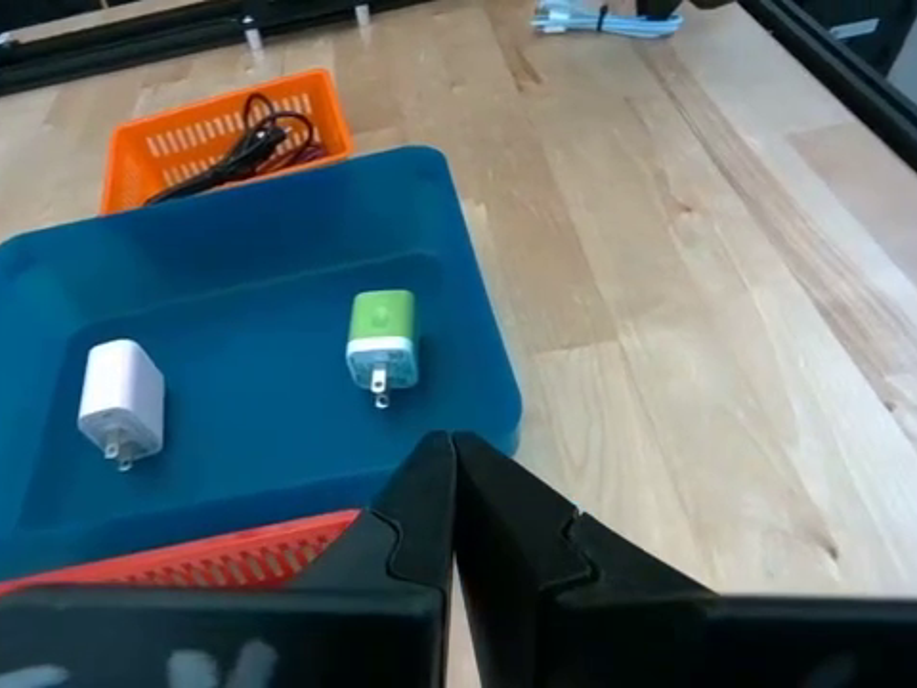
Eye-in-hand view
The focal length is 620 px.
The distance from the camera to the white block is eleven inches.
